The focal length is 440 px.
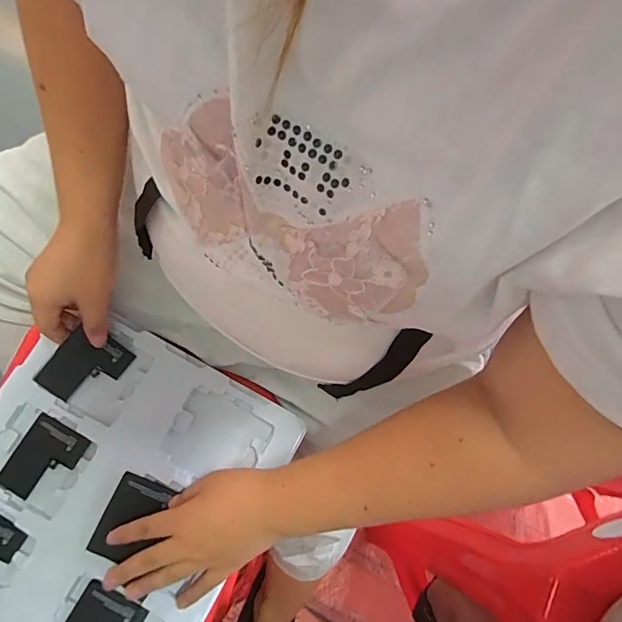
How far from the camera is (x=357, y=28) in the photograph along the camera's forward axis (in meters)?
0.157

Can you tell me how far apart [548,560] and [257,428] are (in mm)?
346

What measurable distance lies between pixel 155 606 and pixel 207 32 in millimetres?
422

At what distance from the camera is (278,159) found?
0.196 meters

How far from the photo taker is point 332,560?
0.608 meters

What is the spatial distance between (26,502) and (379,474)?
335 mm

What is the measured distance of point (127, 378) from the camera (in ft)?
1.420

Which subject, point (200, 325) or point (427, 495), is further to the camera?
point (200, 325)

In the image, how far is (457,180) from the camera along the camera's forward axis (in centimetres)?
15.9

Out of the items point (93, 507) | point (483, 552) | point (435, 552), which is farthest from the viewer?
point (435, 552)

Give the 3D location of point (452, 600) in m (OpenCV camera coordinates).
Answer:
(0.191, 0.397, 0.576)

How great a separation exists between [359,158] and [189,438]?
0.328 meters

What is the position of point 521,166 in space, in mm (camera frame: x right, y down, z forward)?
(61, -41, 145)

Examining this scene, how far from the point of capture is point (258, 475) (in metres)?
0.325

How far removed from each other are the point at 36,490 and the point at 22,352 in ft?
0.480

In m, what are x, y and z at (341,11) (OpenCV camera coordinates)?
(0.008, -0.094, 0.158)

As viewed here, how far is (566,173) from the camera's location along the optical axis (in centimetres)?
14.0

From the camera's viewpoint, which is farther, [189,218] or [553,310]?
[189,218]

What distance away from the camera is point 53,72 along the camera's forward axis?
32.4 cm

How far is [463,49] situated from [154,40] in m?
0.117

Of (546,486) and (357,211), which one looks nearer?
(357,211)

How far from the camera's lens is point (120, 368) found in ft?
1.406

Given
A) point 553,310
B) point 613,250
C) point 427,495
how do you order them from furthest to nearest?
point 427,495 → point 553,310 → point 613,250
